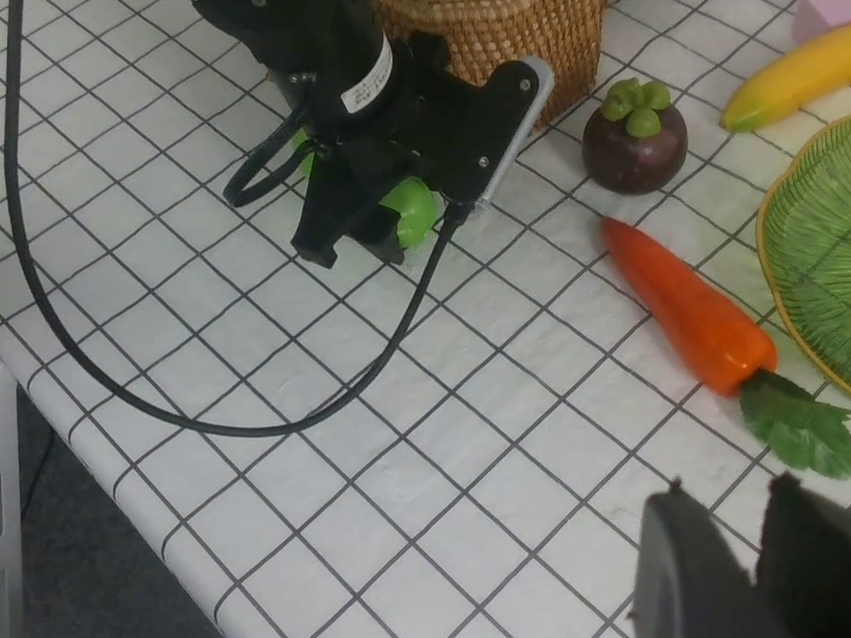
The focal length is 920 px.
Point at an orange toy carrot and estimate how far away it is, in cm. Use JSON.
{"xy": [723, 344], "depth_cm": 49.0}
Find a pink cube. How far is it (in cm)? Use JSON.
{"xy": [836, 6], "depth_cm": 62.8}
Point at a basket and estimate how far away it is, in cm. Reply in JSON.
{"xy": [528, 13], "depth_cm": 54.4}
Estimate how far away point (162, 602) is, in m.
1.268
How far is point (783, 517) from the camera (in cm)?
10.5
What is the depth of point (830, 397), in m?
0.500
